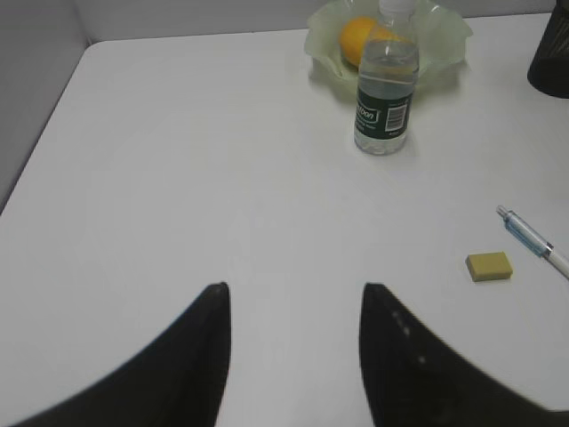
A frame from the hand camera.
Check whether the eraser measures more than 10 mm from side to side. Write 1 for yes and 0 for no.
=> 1
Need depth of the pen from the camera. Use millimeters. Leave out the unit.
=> 400
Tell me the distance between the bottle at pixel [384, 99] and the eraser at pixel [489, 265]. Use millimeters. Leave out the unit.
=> 184
